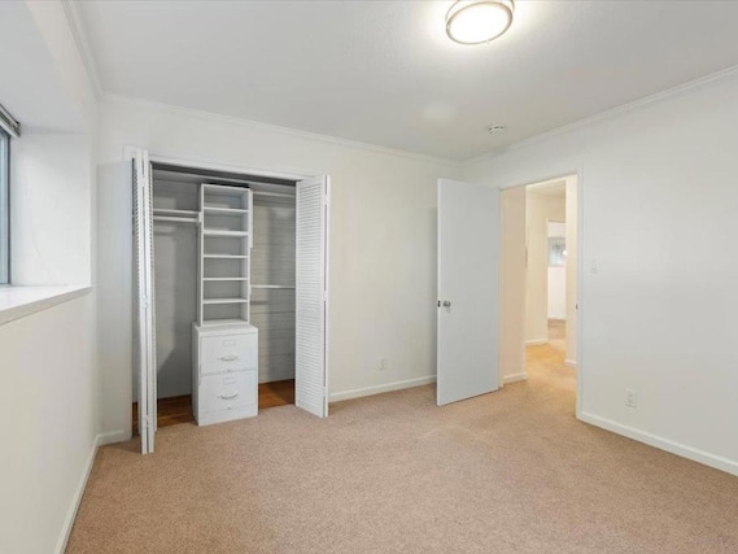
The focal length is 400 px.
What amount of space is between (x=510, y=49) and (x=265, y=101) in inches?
67.4

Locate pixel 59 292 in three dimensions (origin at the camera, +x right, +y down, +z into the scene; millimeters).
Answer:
(-1450, 73, 1843)

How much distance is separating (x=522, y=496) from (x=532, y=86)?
8.33ft

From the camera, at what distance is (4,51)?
1.55m

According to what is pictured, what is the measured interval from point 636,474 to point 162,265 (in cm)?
409

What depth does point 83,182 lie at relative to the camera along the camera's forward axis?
8.01 ft

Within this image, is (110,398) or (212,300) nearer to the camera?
(110,398)

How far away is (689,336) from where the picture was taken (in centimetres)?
269

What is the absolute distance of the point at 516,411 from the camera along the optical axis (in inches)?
139

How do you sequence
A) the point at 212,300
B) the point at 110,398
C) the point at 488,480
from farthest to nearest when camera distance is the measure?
1. the point at 212,300
2. the point at 110,398
3. the point at 488,480

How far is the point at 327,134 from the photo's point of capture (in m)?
3.65

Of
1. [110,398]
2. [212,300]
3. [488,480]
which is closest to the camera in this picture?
[488,480]

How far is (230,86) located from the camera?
270cm

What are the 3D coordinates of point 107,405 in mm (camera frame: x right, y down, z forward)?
(-1853, 908, 2791)

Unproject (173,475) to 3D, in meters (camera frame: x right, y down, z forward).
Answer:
(-1.17, 1.19, 2.36)

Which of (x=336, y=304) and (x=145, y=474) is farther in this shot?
(x=336, y=304)

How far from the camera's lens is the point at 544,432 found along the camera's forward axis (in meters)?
3.07

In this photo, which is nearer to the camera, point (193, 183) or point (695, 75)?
point (695, 75)

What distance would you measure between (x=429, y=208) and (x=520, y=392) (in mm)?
2159

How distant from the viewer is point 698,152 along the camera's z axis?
265cm

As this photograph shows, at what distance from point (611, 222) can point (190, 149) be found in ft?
11.0

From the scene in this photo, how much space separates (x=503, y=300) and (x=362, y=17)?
3.31 meters

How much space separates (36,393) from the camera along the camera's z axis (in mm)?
1452
